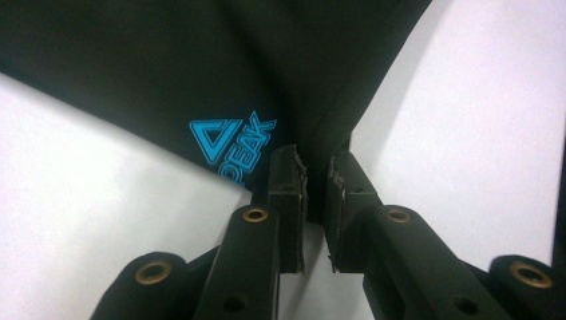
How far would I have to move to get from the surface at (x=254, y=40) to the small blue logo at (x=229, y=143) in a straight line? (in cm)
Around 4.9 centimeters.
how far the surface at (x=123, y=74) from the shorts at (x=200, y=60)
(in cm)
Around 3.0 centimeters.
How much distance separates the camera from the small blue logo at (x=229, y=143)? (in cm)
Around 10.1 centimeters.
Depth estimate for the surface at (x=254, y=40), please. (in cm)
Around 12.1 centimeters.
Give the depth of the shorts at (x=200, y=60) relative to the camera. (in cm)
Around 11.7 centimeters.
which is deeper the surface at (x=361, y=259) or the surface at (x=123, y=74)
The surface at (x=123, y=74).
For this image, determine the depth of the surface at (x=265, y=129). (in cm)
Around 10.5 centimeters.
